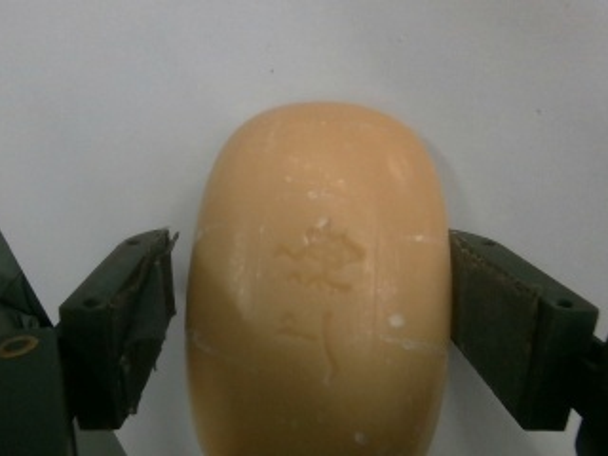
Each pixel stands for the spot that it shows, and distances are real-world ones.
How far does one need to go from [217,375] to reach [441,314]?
0.045 metres

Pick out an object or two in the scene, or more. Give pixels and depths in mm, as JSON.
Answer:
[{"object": "soap bar", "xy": [318, 285], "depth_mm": 75}]

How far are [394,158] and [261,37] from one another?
0.062m

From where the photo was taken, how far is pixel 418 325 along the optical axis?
7.9 cm

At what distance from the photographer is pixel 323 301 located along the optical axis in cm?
7.5

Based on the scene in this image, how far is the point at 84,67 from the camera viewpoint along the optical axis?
4.68 inches

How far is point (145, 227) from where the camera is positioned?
4.50 inches

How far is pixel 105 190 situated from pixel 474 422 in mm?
118

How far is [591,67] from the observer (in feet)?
0.378

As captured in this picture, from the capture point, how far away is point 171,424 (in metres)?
0.103

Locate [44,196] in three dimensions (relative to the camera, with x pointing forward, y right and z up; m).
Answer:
(0.115, -0.077, 0.009)

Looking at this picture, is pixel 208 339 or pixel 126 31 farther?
pixel 126 31

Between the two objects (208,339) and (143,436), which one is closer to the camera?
(208,339)

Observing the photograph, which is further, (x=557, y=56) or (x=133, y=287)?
(x=557, y=56)

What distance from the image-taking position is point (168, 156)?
11.6 centimetres

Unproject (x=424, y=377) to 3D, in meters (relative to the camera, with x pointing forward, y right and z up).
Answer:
(0.079, 0.022, -0.028)

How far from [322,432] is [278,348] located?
0.017 m

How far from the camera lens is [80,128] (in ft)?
0.385
